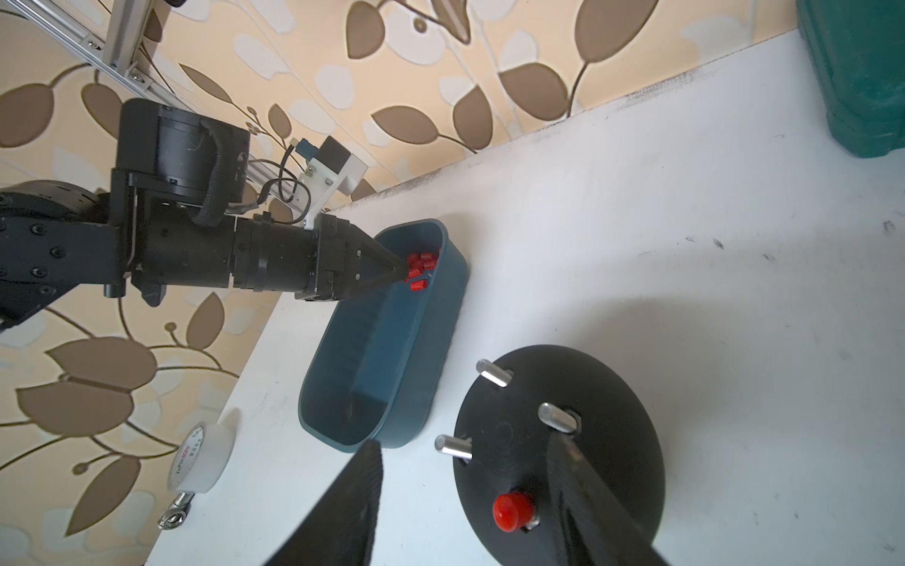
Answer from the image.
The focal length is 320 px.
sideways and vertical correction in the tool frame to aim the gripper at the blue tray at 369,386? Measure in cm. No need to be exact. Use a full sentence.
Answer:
To line the gripper up with the blue tray at 369,386 in its own frame, it should move 12 centimeters to the left and 21 centimeters down.
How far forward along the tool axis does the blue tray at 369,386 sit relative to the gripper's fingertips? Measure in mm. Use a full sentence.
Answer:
In the pointing direction, the distance still to close between the jaws and the blue tray at 369,386 is 241 millimeters.
